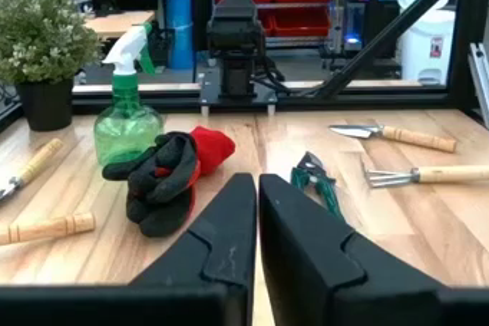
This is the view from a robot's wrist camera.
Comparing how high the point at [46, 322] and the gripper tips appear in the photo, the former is lower.
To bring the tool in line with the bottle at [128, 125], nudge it left.
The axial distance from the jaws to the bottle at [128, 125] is 38.9 centimetres.
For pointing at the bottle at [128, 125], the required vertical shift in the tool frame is down.
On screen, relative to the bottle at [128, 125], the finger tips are lower.
